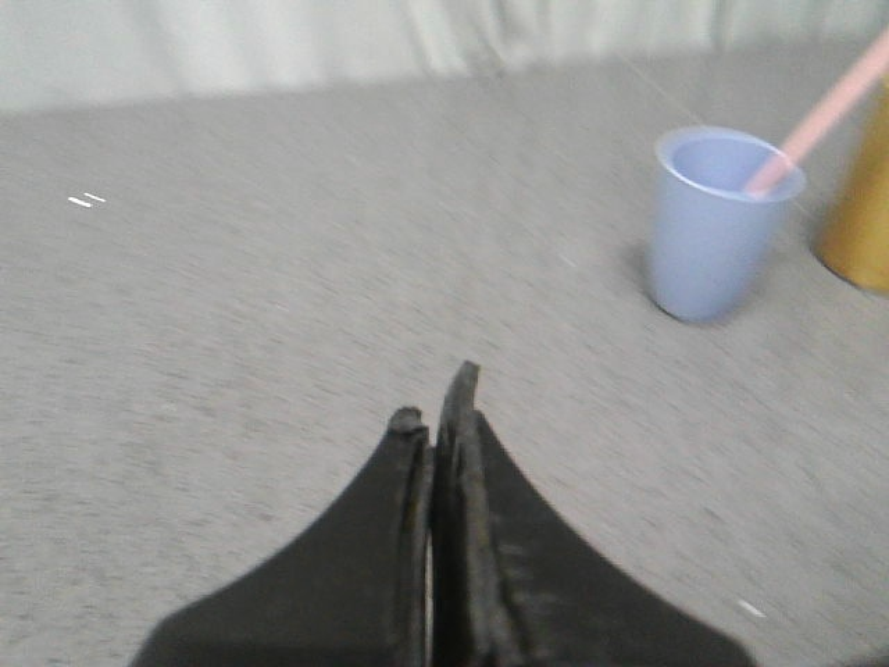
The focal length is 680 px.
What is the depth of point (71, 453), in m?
0.372
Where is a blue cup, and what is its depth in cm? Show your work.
Position in the image: (714, 229)
Opposite edges: (656, 301), (747, 135)
Span in the image = √((747 − 656)² + (301 − 135)²) = 189 px
Real span ≈ 11.9 cm
Distance = focal length × real span ÷ span in the image = 680 × 11.9 ÷ 189 = 42.8 cm
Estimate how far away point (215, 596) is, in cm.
6.4
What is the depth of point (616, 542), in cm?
33.5
